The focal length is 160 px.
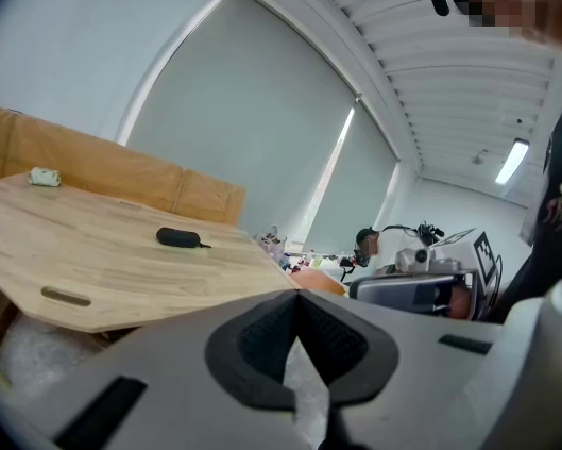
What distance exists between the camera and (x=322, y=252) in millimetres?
2160

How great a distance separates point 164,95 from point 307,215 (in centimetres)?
165.0

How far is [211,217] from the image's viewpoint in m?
1.00

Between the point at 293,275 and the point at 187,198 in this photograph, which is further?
the point at 293,275

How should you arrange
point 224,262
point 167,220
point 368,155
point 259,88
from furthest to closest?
point 368,155, point 259,88, point 167,220, point 224,262

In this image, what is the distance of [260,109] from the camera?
1095mm

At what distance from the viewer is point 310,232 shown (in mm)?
1909

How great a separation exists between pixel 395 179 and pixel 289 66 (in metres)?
2.70

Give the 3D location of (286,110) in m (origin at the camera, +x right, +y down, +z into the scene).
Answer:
(0.032, -0.996, 1.200)

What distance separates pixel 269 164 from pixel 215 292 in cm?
114.1

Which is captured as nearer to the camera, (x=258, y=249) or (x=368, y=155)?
(x=258, y=249)

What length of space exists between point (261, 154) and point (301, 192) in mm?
566

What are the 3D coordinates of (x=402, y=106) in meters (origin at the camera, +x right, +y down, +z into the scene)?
(1.748, -1.700, 1.603)

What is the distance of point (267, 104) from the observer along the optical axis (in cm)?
110.4

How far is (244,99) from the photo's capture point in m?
1.00

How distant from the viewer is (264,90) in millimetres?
1042

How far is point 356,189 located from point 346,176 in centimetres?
32.8

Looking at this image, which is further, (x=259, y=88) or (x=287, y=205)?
(x=287, y=205)

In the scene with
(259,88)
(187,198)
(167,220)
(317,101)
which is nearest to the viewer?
(167,220)

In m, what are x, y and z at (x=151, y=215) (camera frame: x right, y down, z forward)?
(-0.647, -0.035, 0.694)

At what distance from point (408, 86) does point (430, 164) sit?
195.1cm

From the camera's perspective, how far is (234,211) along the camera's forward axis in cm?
107.9

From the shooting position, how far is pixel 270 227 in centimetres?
157.5
